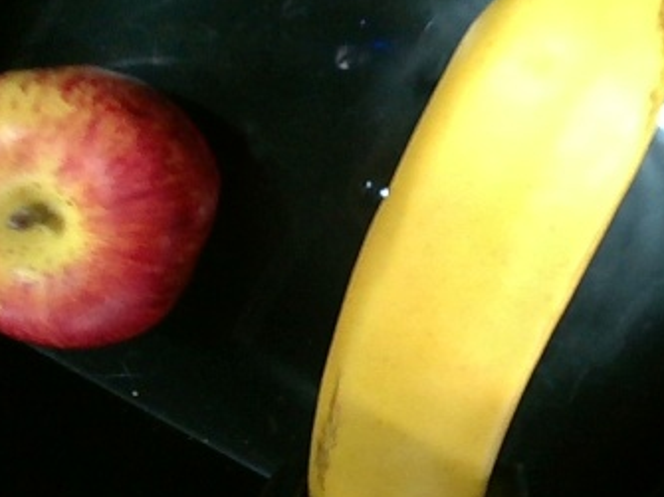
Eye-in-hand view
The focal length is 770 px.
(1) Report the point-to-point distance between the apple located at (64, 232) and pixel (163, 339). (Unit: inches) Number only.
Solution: 3
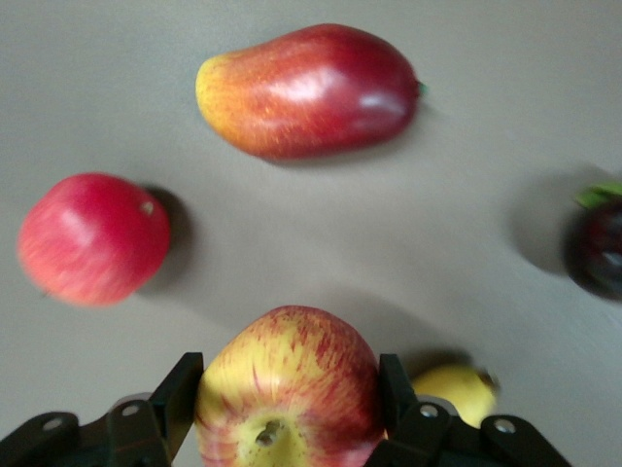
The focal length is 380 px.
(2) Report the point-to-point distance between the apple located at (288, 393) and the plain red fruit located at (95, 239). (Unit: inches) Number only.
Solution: 5
